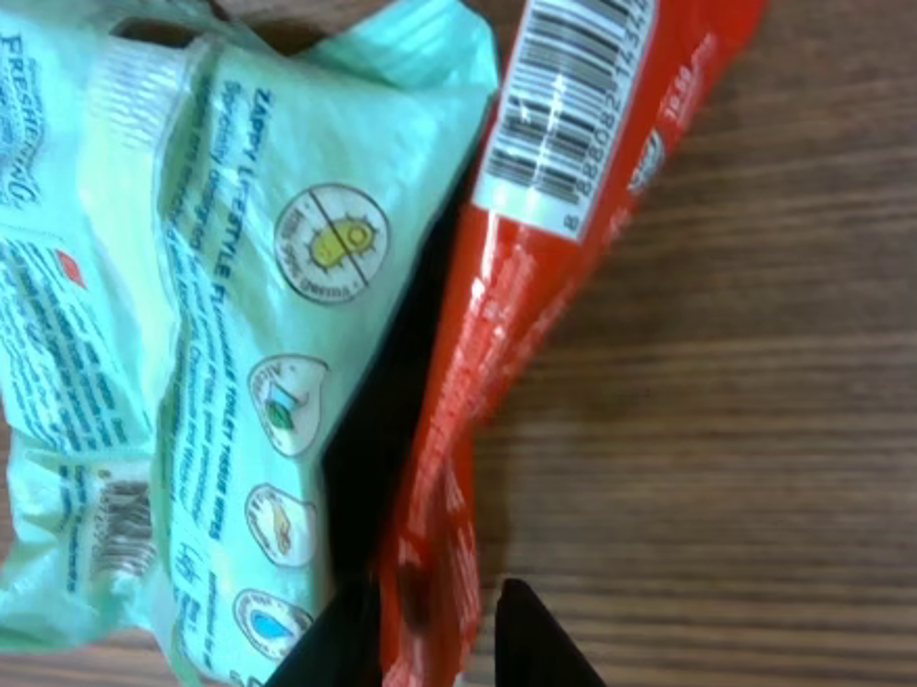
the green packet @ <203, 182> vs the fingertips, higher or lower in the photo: higher
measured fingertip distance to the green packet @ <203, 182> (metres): 0.064
